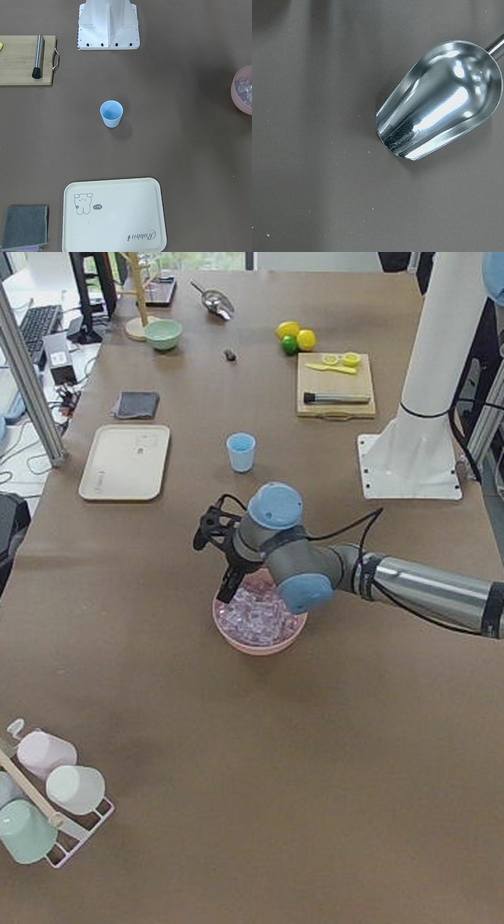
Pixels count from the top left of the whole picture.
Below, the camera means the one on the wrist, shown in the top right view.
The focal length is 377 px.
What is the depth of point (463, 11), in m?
0.465
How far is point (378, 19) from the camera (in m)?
0.462
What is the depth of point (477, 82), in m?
0.421
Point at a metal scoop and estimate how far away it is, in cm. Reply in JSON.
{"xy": [444, 101], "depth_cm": 41.9}
